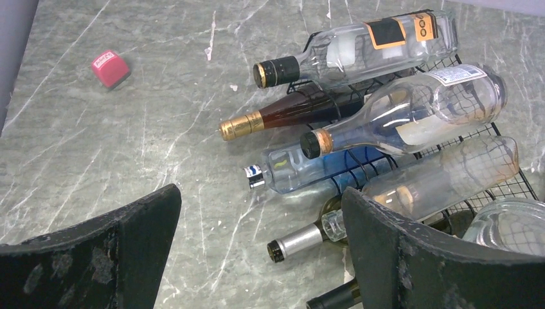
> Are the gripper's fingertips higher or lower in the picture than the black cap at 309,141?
In the picture, the gripper's fingertips appear lower than the black cap at 309,141.
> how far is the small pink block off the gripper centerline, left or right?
For the small pink block: 23.0 centimetres left.
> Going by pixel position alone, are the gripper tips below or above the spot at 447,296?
In the photo, the gripper tips are above the spot at 447,296.
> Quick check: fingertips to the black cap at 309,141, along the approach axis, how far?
The black cap at 309,141: 11.1 centimetres.
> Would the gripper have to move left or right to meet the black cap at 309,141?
For the black cap at 309,141, it's right.
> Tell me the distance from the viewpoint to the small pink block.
I'd say 39.4 centimetres.
